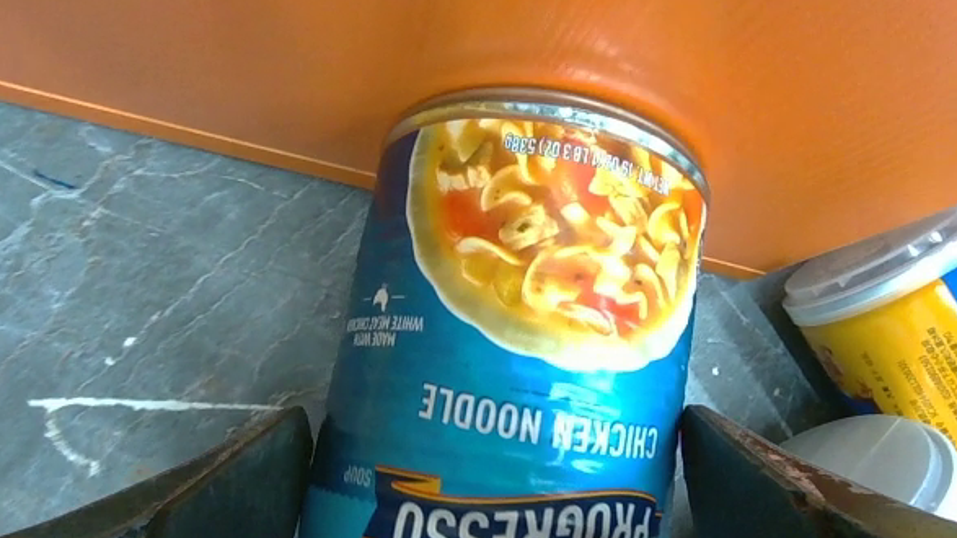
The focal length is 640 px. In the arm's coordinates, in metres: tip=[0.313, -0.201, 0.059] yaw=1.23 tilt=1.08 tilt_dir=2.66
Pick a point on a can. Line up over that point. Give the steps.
Can: pixel (483, 524)
Going straight down, the gripper lands at: (492, 418)
Gap right in the image ≈ -0.010 m
Gap up in the image ≈ -0.019 m
Image right, in the arm's axes = (cos(yaw), sin(yaw)) = (cos(1.23), sin(1.23)) = (0.334, 0.942)
Image up, in the arm's axes = (-sin(yaw), cos(yaw)) = (-0.942, 0.334)
Move = gap right · image right + gap up · image up = -0.010 · (0.334, 0.942) + (-0.019) · (-0.942, 0.334) = (0.015, -0.016) m
New position = tip + move = (0.313, -0.201) + (0.015, -0.016) = (0.328, -0.217) m
Distance to move = √(0.015² + (-0.016)²) = 0.022 m
Already lined up (within 0.02 m)? 0.022 ≥ 0.02, so no
